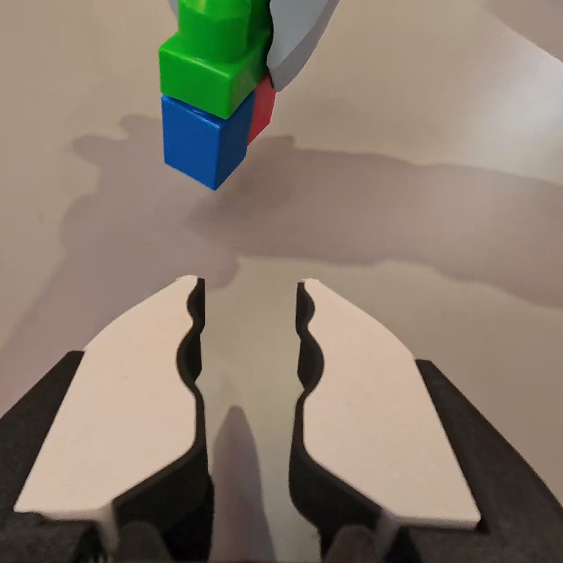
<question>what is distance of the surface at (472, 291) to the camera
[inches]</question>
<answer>10.4 in</answer>
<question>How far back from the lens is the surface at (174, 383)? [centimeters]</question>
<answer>8.2 cm</answer>
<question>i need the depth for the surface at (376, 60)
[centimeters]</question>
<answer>36.8 cm</answer>
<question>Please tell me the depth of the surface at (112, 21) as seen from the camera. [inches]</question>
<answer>13.1 in</answer>
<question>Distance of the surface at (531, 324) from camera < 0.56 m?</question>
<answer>yes</answer>
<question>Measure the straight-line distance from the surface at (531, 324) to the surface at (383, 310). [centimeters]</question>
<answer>9.2 cm</answer>
